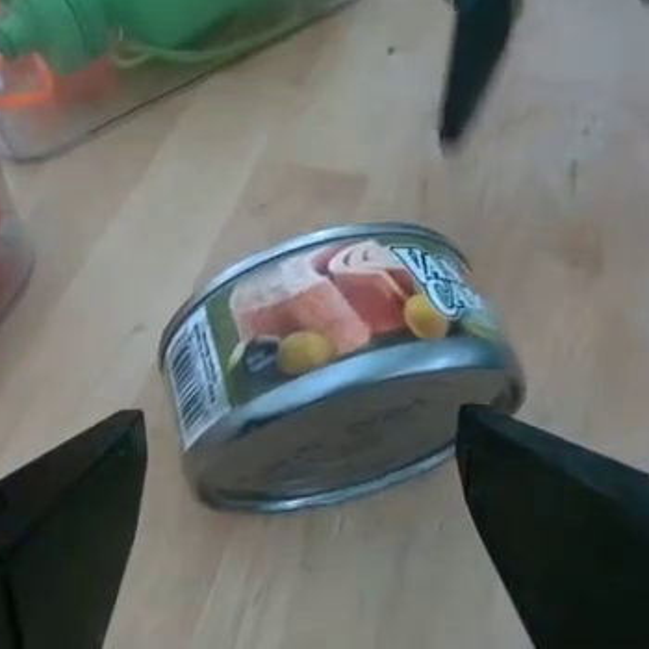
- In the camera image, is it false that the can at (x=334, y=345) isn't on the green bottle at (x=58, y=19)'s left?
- no
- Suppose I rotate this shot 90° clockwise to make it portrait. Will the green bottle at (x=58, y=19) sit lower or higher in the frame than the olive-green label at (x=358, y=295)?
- higher
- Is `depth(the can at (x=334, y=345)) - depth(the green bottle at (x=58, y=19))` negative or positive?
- negative
